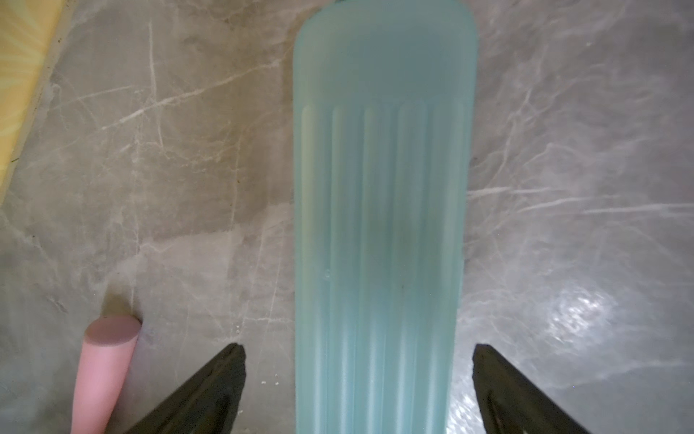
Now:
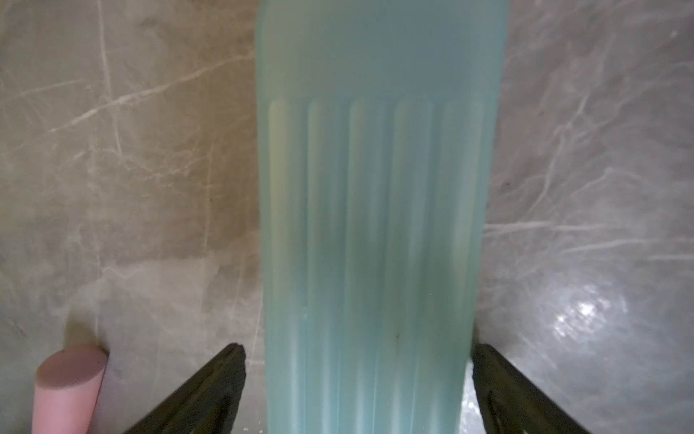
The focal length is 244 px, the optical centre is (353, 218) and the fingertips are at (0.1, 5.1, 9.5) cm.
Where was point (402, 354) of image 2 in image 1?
[407, 304]
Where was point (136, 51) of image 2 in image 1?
[179, 63]
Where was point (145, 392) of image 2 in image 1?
[174, 355]
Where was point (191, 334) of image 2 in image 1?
[217, 299]
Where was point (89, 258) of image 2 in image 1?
[128, 237]
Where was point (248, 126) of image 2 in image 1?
[271, 120]
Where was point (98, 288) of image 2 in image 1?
[135, 262]
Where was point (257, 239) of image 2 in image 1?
[278, 213]
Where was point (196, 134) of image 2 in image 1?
[227, 127]
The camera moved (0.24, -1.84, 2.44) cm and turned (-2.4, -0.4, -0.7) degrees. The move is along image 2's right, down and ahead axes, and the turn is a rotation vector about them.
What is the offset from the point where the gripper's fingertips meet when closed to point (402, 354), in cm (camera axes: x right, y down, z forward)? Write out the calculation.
In image 1: (407, 304)
Lens distortion: small
With the camera's turn undone = (407, 304) rotated by (2.4, 0.4, 0.7) degrees = (407, 293)
Parallax in y = 293 − 354 = -61 px
Pixels from centre = 293 − 218 = 75 px
Depth = (focal length × move down − pixels from centre × move ahead) ÷ parallax = (244 × (-1.84) − 75 × 2.44) ÷ (-61) = (-448.96 − 183) ÷ (-61) = -631.96 ÷ (-61) = 10.4 cm
Right of the camera ≈ 2.1 cm
Down from the camera ≈ 5.4 cm
Offset = (right, down, depth) − fingertips = (2.1, 5.4, 10.4) − (0.1, 5.1, 9.5) = (2.0, 0.3, 0.9) cm
Between the fingers? maybe
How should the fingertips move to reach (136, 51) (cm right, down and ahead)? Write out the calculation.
In image 1: (179, 63)
Lens distortion: small
With the camera's turn undone = (179, 63) rotated by (2.4, 0.4, 0.7) degrees = (179, 47)
Parallax in x = 179 − 136 = 43 px
Pixels from centre = 179 − 353 = -174 px
Depth = (focal length × move right − pixels from centre × move ahead) ÷ parallax = (244 × 0.24 − (-174) × 2.44) ÷ 43 = (58.56 − (-424.56)) ÷ 43 = 483.12 ÷ 43 = 11.2 cm
Right of the camera ≈ -10.0 cm
Down from the camera ≈ -7.1 cm
Offset = (right, down, depth) − fingertips = (-10.0, -7.1, 11.2) − (0.1, 5.1, 9.5) = (-10.1, -12.2, 1.7) cm
Between the fingers? no
